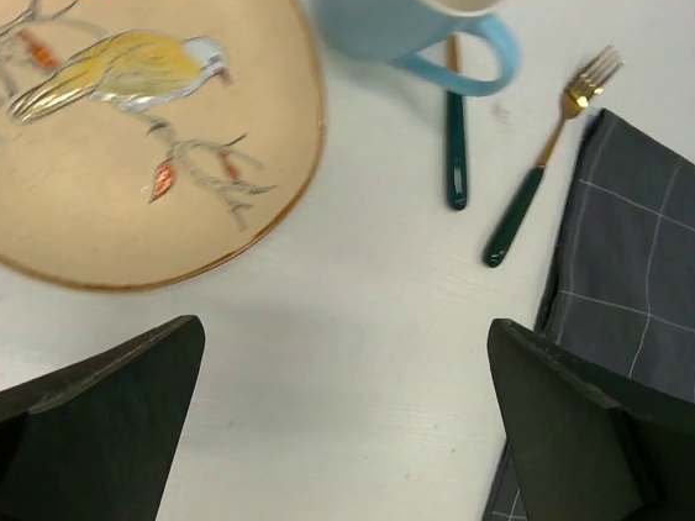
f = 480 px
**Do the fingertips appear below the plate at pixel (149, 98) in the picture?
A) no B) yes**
B

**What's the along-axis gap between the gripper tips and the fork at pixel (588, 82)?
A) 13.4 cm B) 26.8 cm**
B

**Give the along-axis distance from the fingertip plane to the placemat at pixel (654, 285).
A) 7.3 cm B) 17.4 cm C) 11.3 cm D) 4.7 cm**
B

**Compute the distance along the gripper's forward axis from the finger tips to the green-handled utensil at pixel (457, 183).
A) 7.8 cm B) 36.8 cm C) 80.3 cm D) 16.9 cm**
D

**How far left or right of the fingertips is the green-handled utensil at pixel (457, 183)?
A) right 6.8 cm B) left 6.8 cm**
A

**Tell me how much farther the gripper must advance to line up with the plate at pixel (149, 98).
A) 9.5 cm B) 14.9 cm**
B

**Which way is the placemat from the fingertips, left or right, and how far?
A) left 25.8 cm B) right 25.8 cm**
B

